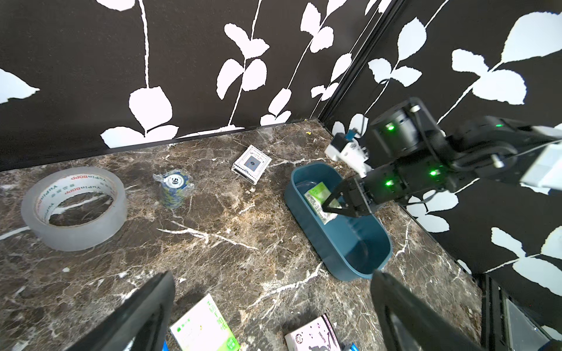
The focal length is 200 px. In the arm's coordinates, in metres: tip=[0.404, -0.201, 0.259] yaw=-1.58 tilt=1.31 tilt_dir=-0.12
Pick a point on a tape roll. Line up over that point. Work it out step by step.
Tape roll: pixel (73, 182)
Where the gripper would land: (203, 350)
Offset right in the image ≈ -0.229 m
Offset up in the image ≈ 0.160 m
Image right, in the arm's axes = (cos(yaw), sin(yaw)) = (cos(-1.58), sin(-1.58)) = (-0.009, -1.000)
Image up, in the arm's axes = (-sin(yaw), cos(yaw)) = (1.000, -0.009)
Move = offset right * image right + offset up * image up = -0.229 * (-0.009, -1.000) + 0.160 * (1.000, -0.009) = (0.162, 0.228) m
New position = tip + move = (0.404, -0.201) + (0.162, 0.228) = (0.566, 0.027) m
Distance to move = sqrt(0.162^2 + 0.228^2) = 0.280 m
Already lined up (within 0.02 m)? 0.280 >= 0.02, so no
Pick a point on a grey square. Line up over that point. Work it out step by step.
Grey square: pixel (252, 162)
Where the gripper would land: (203, 350)
Offset right in the image ≈ 0.027 m
Offset up in the image ≈ 0.321 m
Image right, in the arm's axes = (cos(yaw), sin(yaw)) = (cos(-1.58), sin(-1.58)) = (-0.009, -1.000)
Image up, in the arm's axes = (-sin(yaw), cos(yaw)) = (1.000, -0.009)
Move = offset right * image right + offset up * image up = 0.027 * (-0.009, -1.000) + 0.321 * (1.000, -0.009) = (0.321, -0.030) m
New position = tip + move = (0.404, -0.201) + (0.321, -0.030) = (0.725, -0.231) m
Distance to move = sqrt(0.321^2 + (-0.030)^2) = 0.322 m
Already lined up (within 0.02 m)? 0.322 >= 0.02, so no
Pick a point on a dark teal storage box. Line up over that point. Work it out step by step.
Dark teal storage box: pixel (352, 244)
Where the gripper would land: (203, 350)
Offset right in the image ≈ 0.294 m
Offset up in the image ≈ 0.192 m
Image right, in the arm's axes = (cos(yaw), sin(yaw)) = (cos(-1.58), sin(-1.58)) = (-0.009, -1.000)
Image up, in the arm's axes = (-sin(yaw), cos(yaw)) = (1.000, -0.009)
Move = offset right * image right + offset up * image up = 0.294 * (-0.009, -1.000) + 0.192 * (1.000, -0.009) = (0.189, -0.296) m
New position = tip + move = (0.404, -0.201) + (0.189, -0.296) = (0.593, -0.497) m
Distance to move = sqrt(0.189^2 + (-0.296)^2) = 0.351 m
Already lined up (within 0.02 m)? 0.351 >= 0.02, so no
